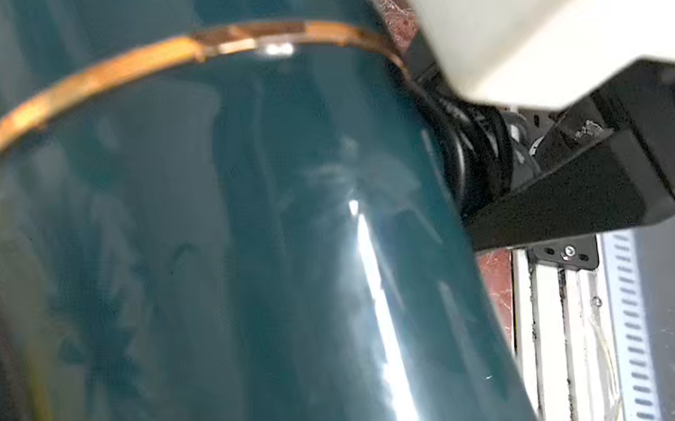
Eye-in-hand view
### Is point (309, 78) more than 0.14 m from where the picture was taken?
No

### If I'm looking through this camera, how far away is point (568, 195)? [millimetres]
Around 127 mm

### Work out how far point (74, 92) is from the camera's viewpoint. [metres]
Around 0.066 m

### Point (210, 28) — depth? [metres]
Around 0.068 m

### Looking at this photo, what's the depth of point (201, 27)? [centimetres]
Around 6.8 cm

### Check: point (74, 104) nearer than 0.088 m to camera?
Yes

